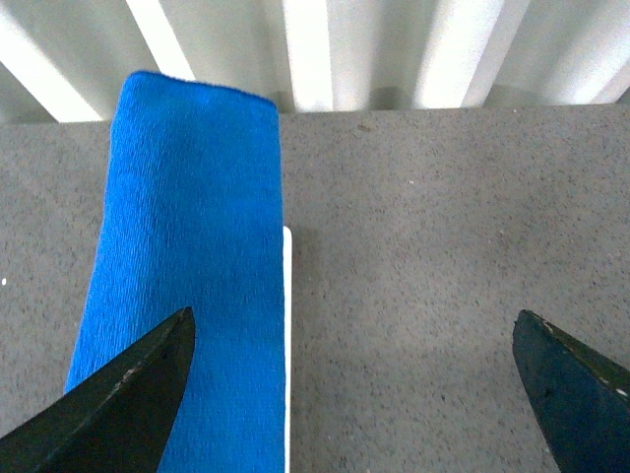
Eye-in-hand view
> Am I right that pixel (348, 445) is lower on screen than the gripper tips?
Yes.
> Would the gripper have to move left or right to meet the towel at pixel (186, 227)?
Left.
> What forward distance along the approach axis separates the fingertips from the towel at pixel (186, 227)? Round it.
12 centimetres.
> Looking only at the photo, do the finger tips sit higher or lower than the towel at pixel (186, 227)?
Lower.
